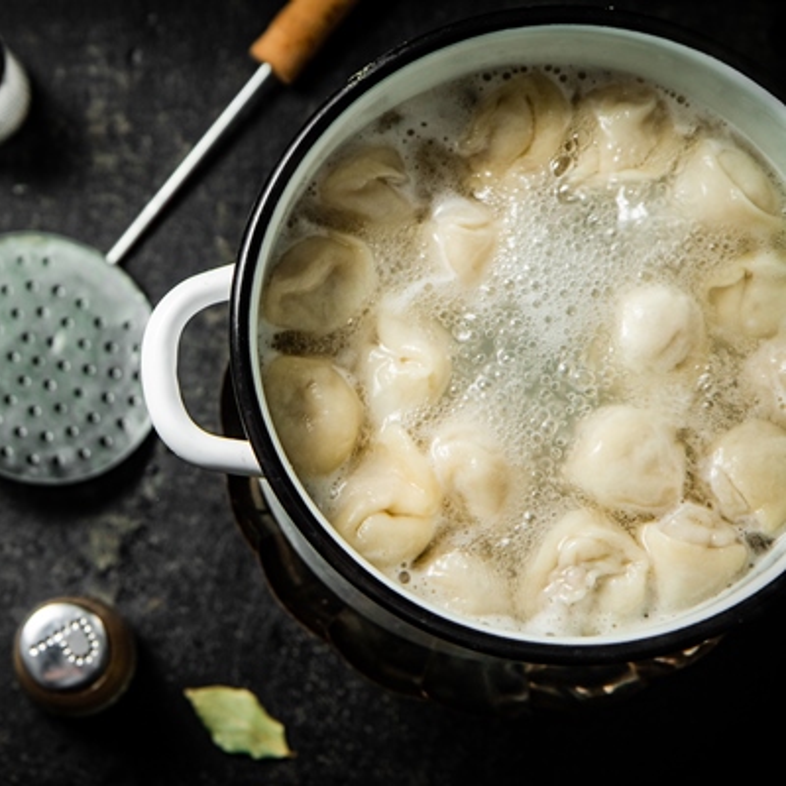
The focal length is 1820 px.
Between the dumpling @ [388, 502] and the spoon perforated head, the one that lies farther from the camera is the spoon perforated head.
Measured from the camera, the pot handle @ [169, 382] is 23 inches away.
